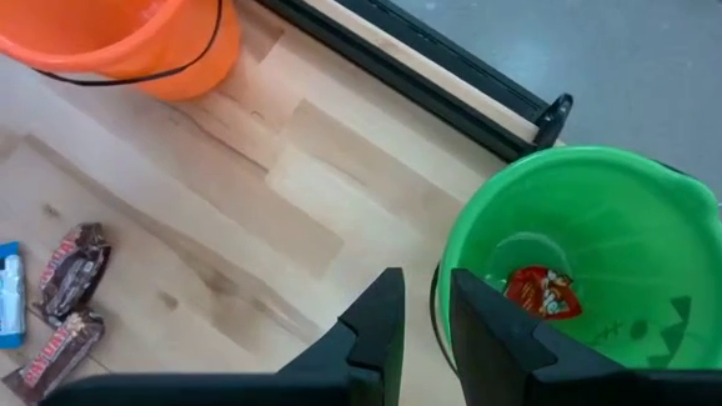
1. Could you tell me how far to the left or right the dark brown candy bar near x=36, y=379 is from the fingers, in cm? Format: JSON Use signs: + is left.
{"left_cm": 32.2}
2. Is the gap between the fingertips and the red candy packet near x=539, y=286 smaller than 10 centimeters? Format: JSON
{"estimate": false}
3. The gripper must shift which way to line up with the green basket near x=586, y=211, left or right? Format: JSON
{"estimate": "right"}
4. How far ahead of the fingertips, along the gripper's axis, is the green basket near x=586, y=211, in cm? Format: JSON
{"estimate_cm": 19.1}
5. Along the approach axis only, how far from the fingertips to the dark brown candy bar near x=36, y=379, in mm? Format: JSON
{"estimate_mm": 182}
